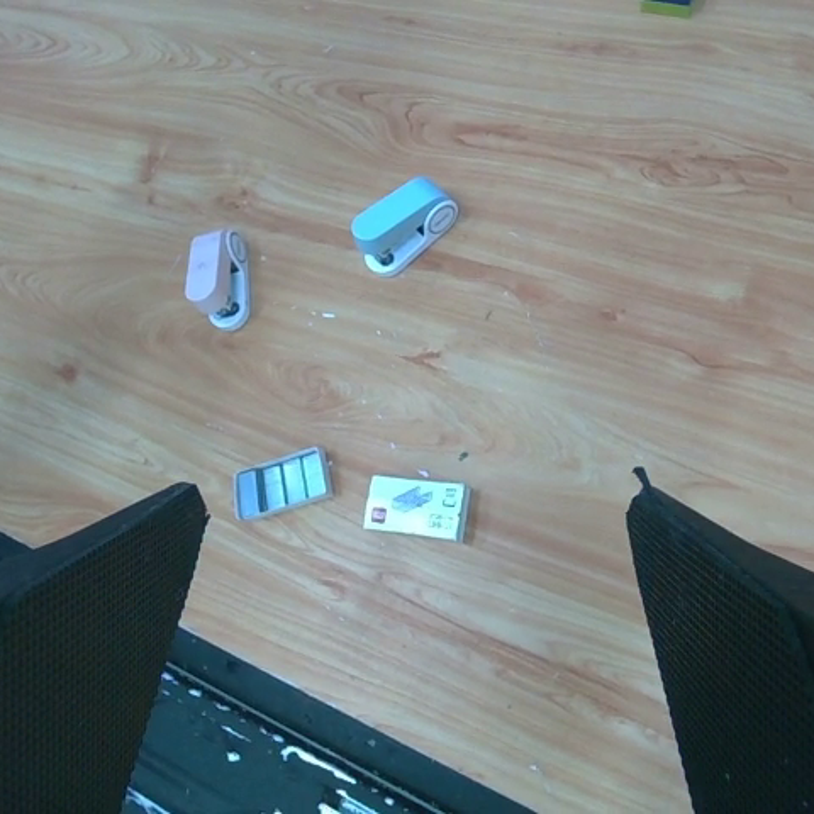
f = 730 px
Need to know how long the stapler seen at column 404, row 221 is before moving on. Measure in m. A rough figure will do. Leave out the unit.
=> 0.06
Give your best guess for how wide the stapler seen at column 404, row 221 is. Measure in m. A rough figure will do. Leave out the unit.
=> 0.04
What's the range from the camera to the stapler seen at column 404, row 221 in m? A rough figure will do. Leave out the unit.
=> 0.44
